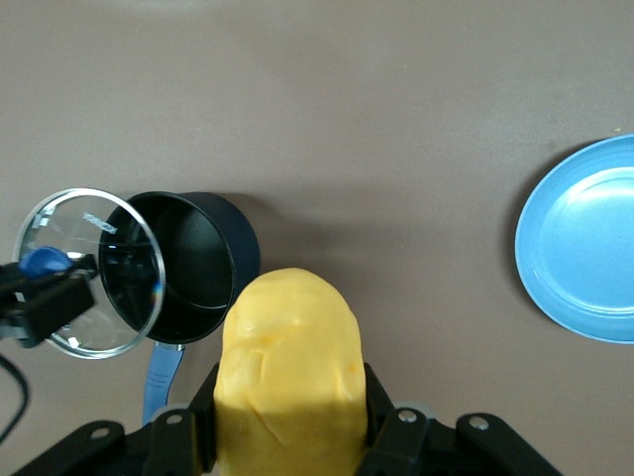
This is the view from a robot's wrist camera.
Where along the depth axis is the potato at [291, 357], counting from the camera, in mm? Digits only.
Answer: 122
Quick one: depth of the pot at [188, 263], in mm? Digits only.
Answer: 490
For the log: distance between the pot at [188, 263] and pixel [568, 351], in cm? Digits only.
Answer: 44.7
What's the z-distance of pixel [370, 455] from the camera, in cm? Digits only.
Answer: 8.9
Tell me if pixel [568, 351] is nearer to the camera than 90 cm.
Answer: Yes.
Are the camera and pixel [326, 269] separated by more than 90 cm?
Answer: No.
